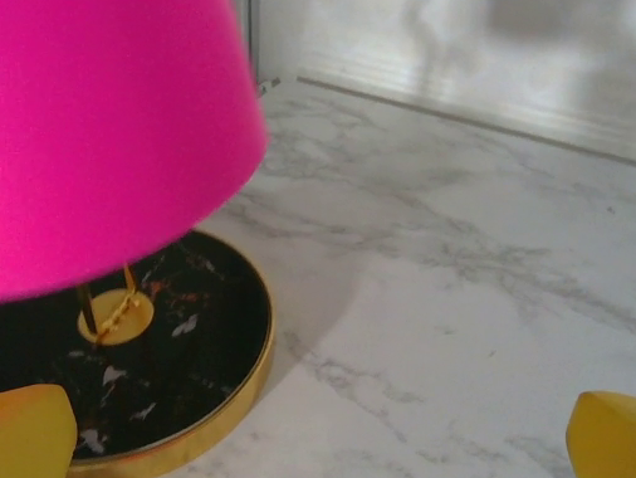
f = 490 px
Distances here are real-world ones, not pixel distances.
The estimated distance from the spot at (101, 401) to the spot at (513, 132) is 43.9 centimetres.
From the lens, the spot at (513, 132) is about 48.8 centimetres away.
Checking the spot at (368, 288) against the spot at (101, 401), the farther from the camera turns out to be the spot at (368, 288).
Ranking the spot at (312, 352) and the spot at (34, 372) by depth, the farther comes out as the spot at (312, 352).
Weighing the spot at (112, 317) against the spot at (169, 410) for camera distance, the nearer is the spot at (169, 410).
